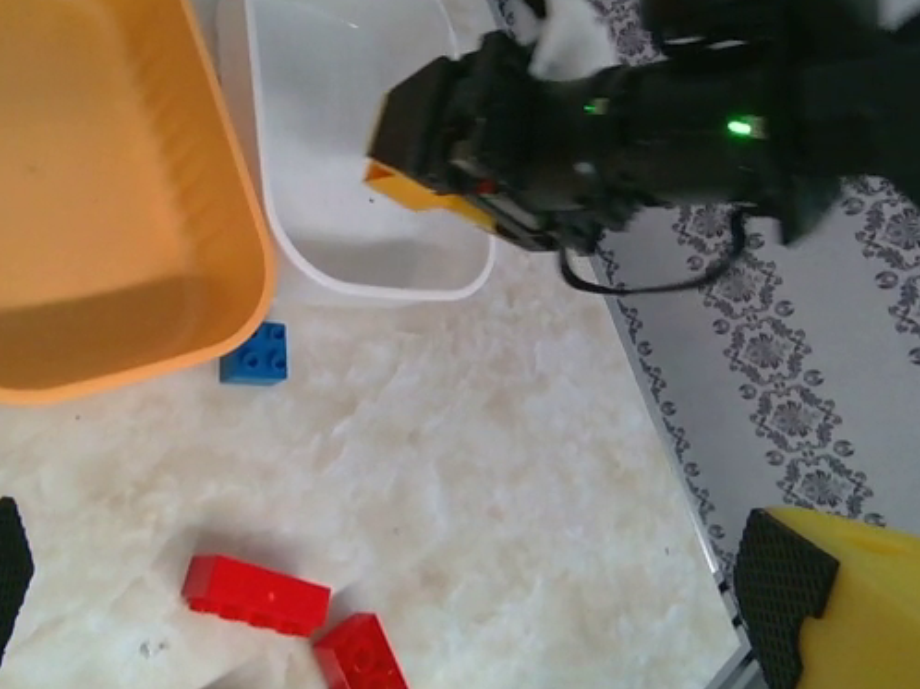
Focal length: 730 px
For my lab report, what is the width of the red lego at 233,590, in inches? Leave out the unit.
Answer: 1.0
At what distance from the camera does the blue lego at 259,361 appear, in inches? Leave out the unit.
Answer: 15.2
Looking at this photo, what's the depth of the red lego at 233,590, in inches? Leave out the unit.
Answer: 13.0
